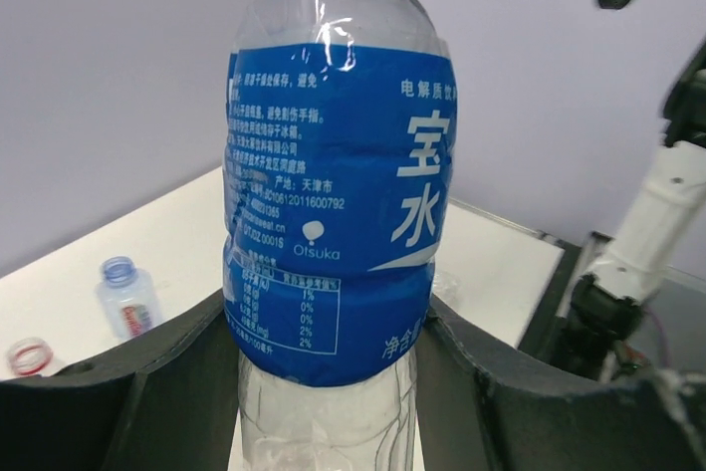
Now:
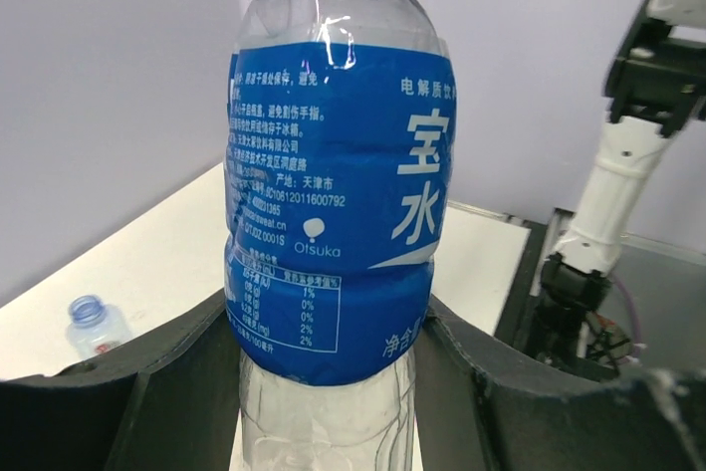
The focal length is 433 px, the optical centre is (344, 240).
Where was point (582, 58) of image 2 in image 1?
[640, 79]
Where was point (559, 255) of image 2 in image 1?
[591, 276]
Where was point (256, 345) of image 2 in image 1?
on the gripper
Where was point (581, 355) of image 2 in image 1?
[603, 384]
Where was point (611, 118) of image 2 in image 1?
[666, 142]
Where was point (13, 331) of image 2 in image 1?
[43, 284]
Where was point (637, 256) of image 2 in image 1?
[677, 292]
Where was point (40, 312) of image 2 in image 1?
[70, 270]
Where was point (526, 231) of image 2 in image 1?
[559, 251]
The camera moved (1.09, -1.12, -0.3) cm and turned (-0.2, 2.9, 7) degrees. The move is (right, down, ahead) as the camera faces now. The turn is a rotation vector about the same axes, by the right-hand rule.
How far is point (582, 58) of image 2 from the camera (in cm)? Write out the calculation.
Match in image 1: (640, 79)
Lens distortion: small
Without the rotation = (640, 79) rotated by (0.2, -2.9, -7) degrees = (588, 50)
Disparity in y = 50 - 58 = -8 px, too small to triangulate
Depth by eye ≈ 68.4 cm
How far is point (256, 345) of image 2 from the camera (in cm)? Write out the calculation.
Match in image 1: it moves with the camera, so can't triangulate
Depth by eye ≈ 9.6 cm
